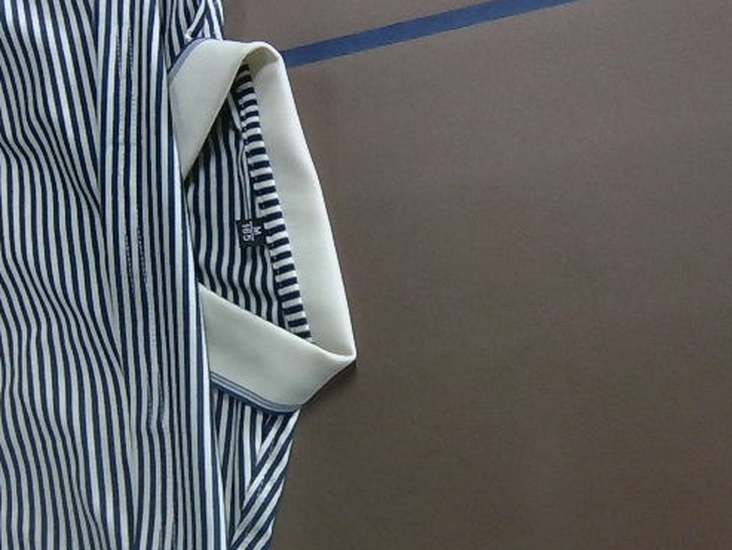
How far away from the viewer does the spot at pixel 11,348 sit in cm? No need to be exact. Leave out the unit. Answer: 36
Let me know the depth of the spot at pixel 716,512. (Unit: cm) No need to be exact. Leave out the unit. Answer: 30
camera to the spot at pixel 711,369 distance pls
(Unit: cm) No need to be exact. Leave out the unit. Answer: 30
From the camera's point of view, is the spot at pixel 227,476 more than 10 cm away? Answer yes or no. Answer: Yes
how far away is the spot at pixel 162,464 from the camera in this shot
(Unit: cm) No need to be exact. Leave out the unit. Answer: 33
